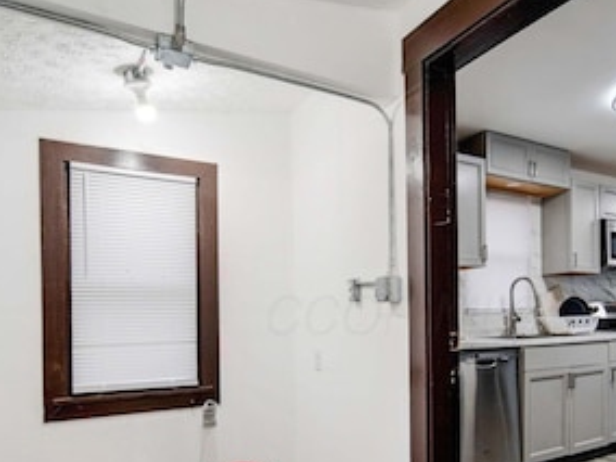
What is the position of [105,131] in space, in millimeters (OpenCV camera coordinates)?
(-956, -451, 2832)

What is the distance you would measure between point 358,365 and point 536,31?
1765 mm

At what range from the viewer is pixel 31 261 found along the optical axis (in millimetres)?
2628

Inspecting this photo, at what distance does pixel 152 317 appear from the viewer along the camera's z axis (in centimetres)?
281

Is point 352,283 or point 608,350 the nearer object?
point 352,283

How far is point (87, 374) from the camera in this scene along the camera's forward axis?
2645 mm

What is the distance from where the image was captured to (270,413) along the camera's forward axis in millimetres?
2899

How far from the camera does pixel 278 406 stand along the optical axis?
2922mm

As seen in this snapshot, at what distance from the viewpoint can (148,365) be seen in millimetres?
2750

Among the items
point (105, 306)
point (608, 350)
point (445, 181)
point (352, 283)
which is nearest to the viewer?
point (445, 181)

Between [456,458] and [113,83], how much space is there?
7.05ft

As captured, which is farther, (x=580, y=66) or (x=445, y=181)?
(x=580, y=66)

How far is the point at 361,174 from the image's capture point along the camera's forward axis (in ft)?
7.81

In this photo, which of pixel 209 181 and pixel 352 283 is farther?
pixel 209 181

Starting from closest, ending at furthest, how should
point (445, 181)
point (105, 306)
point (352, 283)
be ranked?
point (445, 181), point (352, 283), point (105, 306)

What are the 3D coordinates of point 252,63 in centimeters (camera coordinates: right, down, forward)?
(-16, -57, 196)

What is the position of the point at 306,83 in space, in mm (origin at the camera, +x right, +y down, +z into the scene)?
(29, -542, 2058)

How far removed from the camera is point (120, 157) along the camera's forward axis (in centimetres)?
283

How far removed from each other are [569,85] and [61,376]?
3108 mm

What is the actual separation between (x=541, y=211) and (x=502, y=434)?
2153mm

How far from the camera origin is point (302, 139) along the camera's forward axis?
3048 mm

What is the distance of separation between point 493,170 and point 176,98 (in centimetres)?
218

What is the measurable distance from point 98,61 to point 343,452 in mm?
1994
